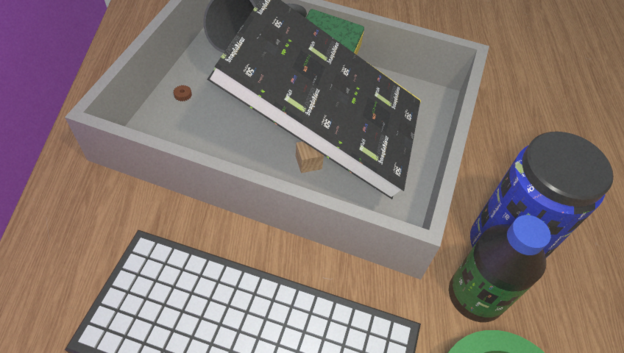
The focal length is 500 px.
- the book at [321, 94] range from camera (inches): 19.6
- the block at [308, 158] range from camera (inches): 22.1
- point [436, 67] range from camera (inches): 25.8
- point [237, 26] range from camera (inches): 25.7
